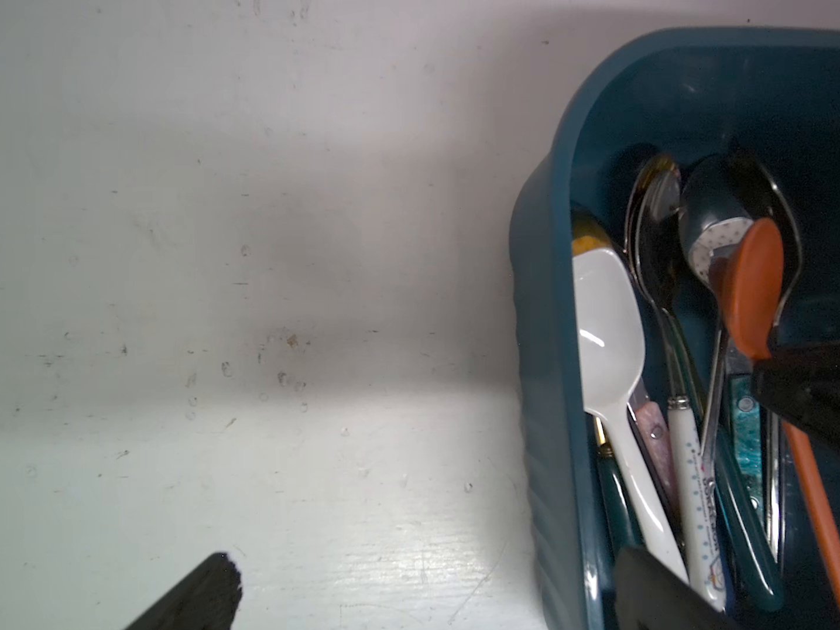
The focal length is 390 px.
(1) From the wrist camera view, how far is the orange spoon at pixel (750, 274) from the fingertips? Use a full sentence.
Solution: The gap from the gripper tips to the orange spoon at pixel (750, 274) is around 15.3 cm.
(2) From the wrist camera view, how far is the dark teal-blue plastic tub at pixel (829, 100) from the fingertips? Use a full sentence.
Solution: The gap from the gripper tips to the dark teal-blue plastic tub at pixel (829, 100) is around 21.3 cm.
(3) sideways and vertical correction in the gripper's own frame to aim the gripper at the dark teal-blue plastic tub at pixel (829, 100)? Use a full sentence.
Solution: In gripper coordinates, pointing the fingers straight at the dark teal-blue plastic tub at pixel (829, 100) calls for a shift of 15.3 cm right and 9.9 cm up.
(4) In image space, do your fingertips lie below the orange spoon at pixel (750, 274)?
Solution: Yes.
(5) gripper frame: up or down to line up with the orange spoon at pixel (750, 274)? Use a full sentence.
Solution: To aim directly at the orange spoon at pixel (750, 274), the end effector must shift, in its own frame, up.
